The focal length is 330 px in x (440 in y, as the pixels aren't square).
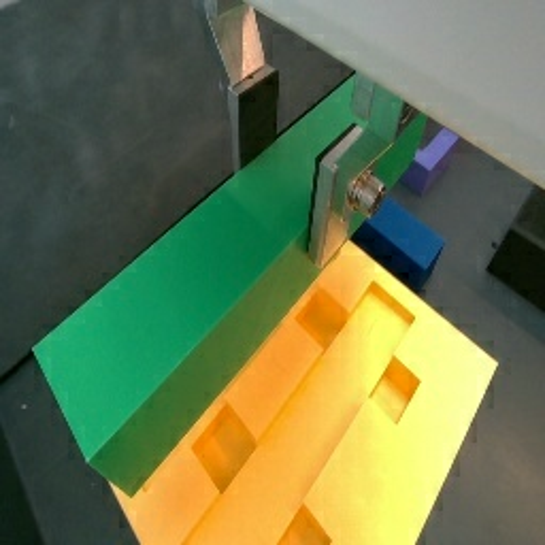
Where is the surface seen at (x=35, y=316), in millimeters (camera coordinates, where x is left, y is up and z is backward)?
(218, -29, -312)

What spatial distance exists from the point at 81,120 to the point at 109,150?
1.25 inches

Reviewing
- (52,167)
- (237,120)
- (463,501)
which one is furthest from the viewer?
(52,167)

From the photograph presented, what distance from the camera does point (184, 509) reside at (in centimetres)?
20.3

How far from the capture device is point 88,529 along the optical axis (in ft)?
0.804

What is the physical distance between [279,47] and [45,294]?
35.8 centimetres

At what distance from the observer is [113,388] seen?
9.7 cm

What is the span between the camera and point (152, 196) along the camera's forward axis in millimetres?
368

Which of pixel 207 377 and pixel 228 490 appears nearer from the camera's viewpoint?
pixel 207 377

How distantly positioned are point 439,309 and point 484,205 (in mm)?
137

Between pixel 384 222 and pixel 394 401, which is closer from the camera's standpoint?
pixel 394 401

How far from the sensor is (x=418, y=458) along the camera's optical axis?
0.212 m

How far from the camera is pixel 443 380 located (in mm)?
235

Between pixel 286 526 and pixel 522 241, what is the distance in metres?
0.280

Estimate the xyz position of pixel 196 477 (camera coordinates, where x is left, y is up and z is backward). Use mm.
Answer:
(44, -97, -211)

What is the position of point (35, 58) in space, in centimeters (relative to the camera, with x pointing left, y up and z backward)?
(21.7, 15.2, -31.0)

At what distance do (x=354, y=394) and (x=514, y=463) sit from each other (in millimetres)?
137

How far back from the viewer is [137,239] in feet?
1.185

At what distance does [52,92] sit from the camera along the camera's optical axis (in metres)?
0.317

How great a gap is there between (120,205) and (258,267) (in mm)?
282

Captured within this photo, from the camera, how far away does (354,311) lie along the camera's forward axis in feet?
0.899

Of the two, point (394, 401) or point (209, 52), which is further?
point (209, 52)

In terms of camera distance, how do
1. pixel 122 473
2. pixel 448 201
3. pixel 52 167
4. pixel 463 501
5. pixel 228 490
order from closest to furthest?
pixel 122 473 < pixel 228 490 < pixel 463 501 < pixel 52 167 < pixel 448 201
